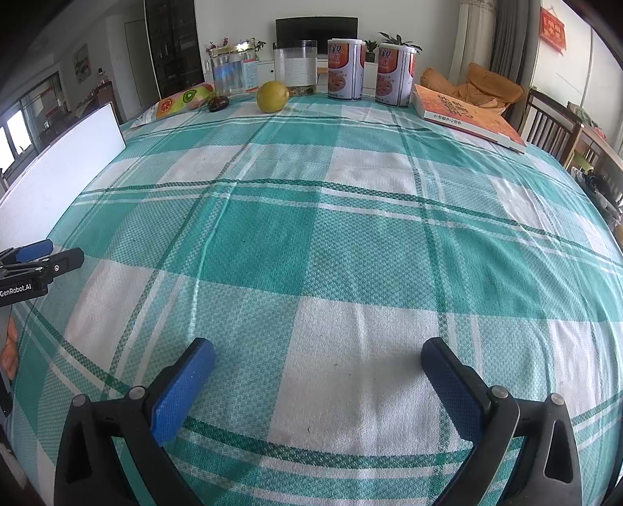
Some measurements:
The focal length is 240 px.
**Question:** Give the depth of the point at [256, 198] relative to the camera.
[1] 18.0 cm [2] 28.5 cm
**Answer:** 1

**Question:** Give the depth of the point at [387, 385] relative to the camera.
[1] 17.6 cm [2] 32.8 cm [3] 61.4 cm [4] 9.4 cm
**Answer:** 4

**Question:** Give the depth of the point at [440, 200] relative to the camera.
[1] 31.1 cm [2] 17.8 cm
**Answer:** 2

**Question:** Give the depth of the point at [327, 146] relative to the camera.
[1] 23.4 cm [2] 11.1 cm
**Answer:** 1

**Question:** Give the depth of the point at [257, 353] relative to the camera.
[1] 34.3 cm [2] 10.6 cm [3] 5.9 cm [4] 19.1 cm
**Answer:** 2

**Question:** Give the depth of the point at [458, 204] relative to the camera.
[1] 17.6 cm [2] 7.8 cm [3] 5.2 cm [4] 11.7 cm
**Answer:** 1

